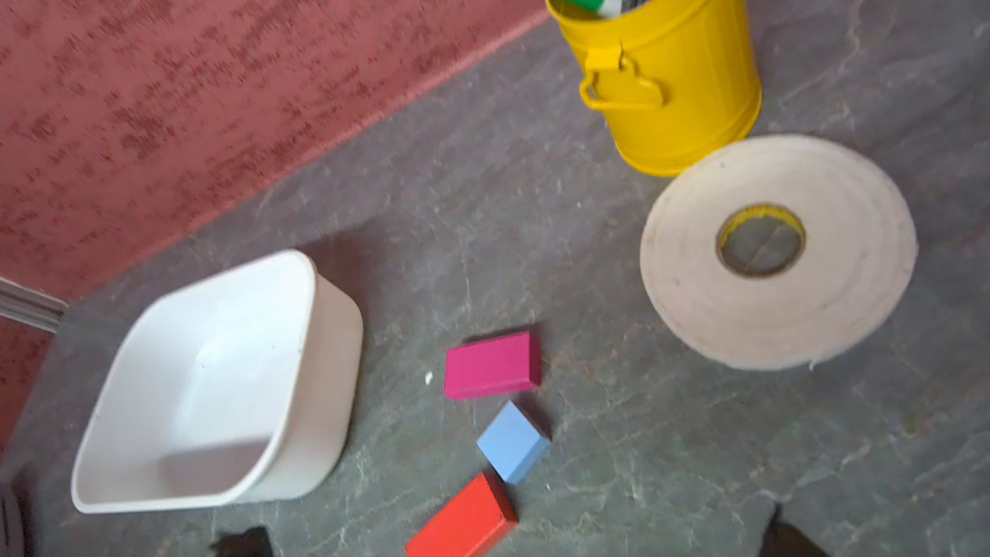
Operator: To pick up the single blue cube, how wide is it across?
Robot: 3.2cm
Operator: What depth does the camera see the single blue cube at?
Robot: 27.3cm
